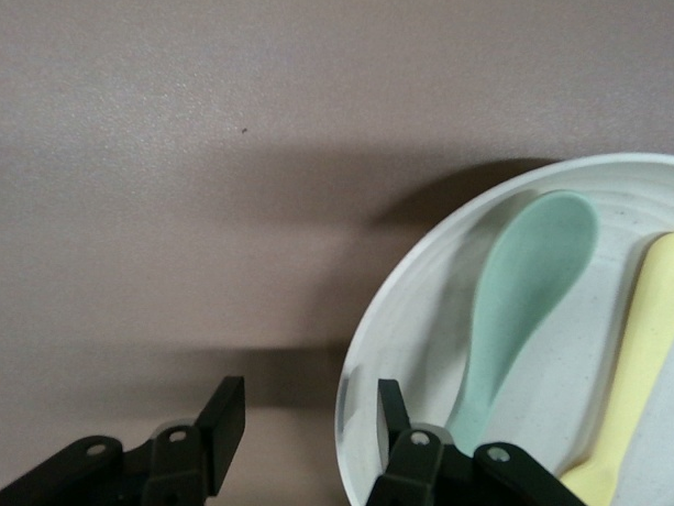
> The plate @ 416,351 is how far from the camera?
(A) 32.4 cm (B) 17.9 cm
B
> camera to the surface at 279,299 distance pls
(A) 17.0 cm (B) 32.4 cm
A
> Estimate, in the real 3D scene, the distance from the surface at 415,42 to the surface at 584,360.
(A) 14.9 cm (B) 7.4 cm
A
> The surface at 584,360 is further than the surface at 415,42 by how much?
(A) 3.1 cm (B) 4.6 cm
A
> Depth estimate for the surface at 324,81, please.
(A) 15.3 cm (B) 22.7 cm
A
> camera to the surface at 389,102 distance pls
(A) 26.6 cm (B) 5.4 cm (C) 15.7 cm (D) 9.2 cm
C
